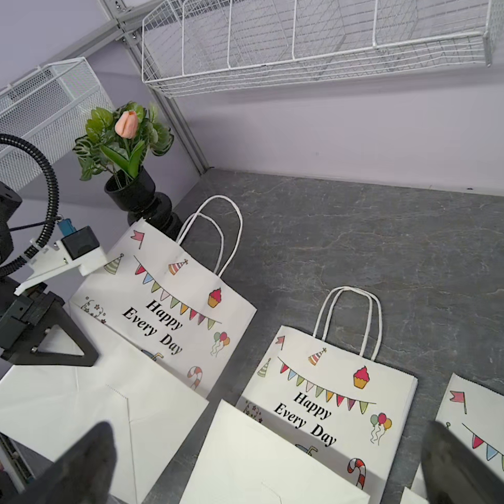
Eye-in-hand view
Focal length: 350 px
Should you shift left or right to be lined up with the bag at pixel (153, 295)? left
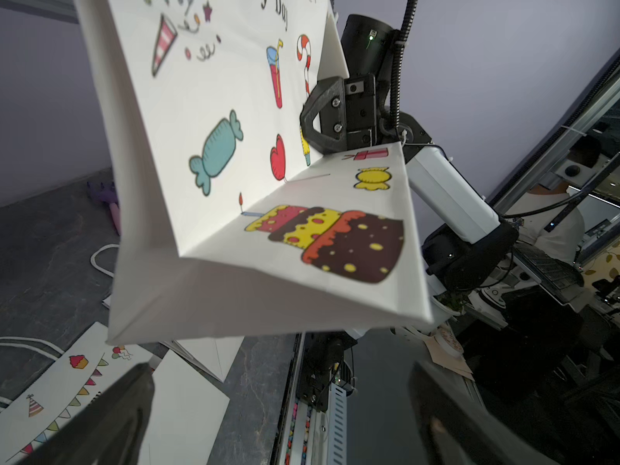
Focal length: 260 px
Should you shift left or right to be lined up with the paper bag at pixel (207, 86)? left
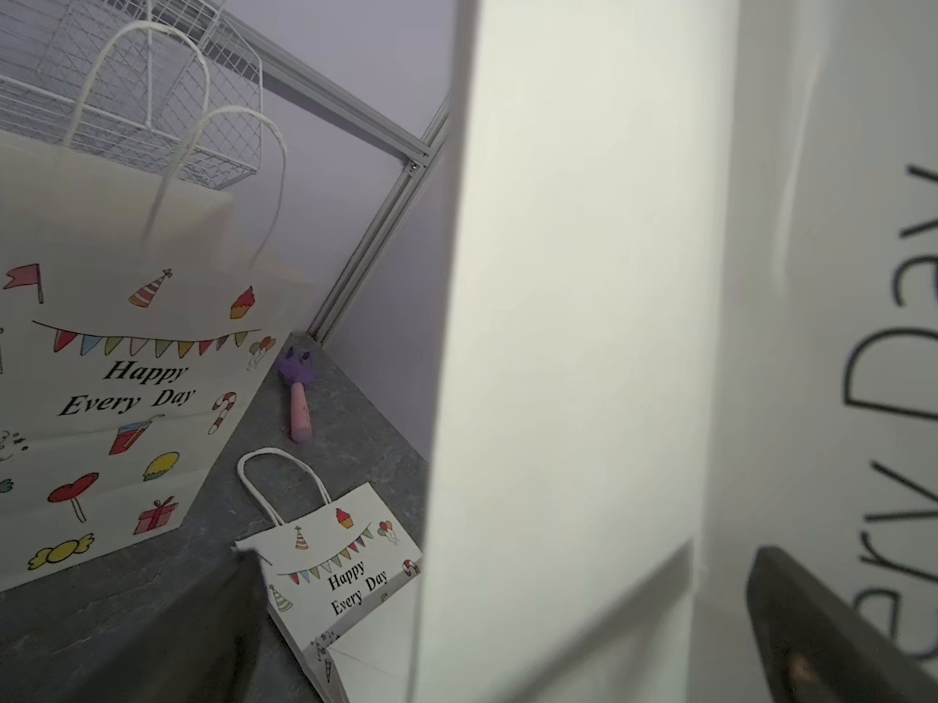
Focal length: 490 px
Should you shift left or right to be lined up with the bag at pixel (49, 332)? left
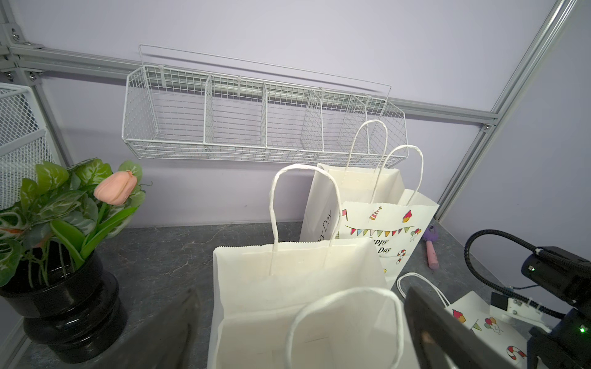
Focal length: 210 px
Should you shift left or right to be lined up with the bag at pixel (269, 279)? left
